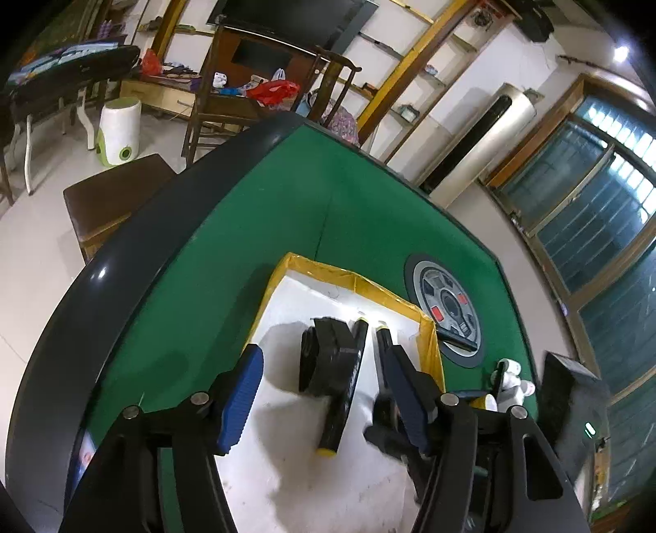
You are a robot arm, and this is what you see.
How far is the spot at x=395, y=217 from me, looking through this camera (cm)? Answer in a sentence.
The range from the camera to the spot at x=395, y=217 is 48.4 centimetres.

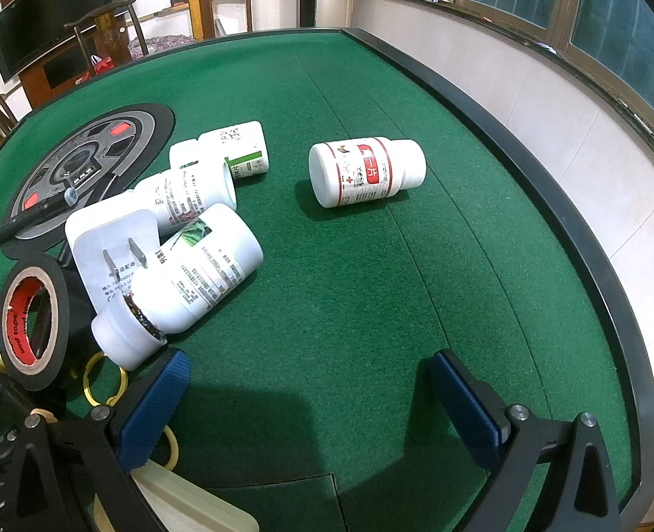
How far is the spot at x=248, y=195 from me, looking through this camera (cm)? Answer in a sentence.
The range from the camera to the spot at x=248, y=195 is 16.5 centimetres.

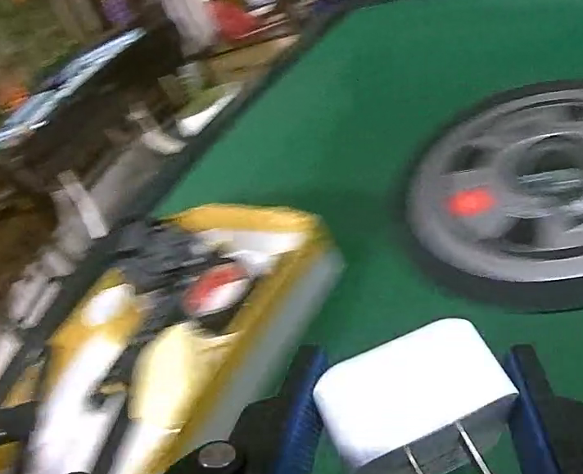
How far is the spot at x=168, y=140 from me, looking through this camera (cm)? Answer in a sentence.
The range from the camera to the spot at x=168, y=140 is 219.4 centimetres.

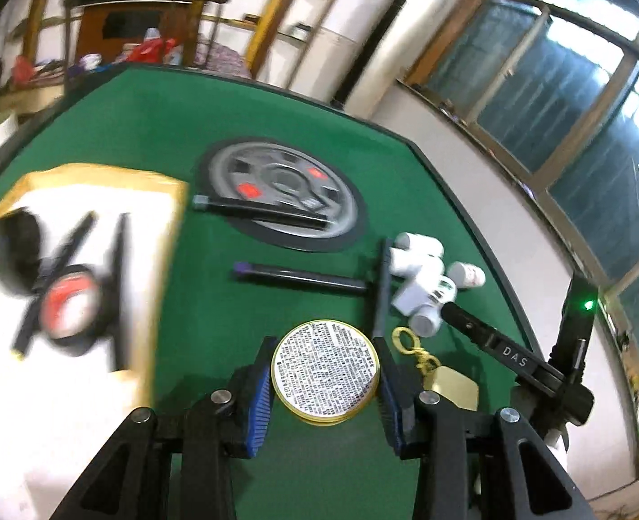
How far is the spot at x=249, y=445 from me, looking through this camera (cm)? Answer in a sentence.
The range from the camera to the spot at x=249, y=445 is 6.0 centimetres.

